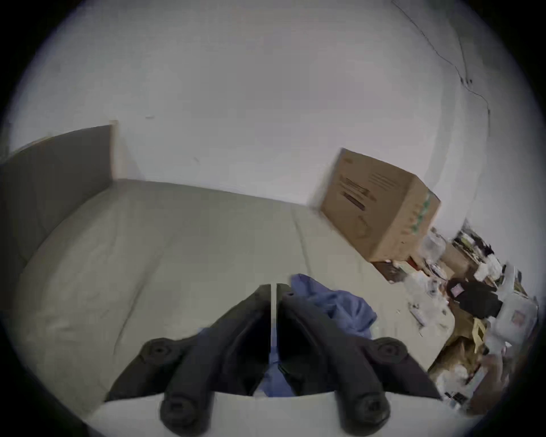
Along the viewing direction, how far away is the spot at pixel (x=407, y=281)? 25.8 inches.
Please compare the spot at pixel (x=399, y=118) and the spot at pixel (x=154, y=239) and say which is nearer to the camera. The spot at pixel (x=154, y=239).
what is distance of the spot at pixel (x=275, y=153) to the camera 37.5 inches.
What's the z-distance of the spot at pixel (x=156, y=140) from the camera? 28.3 inches.
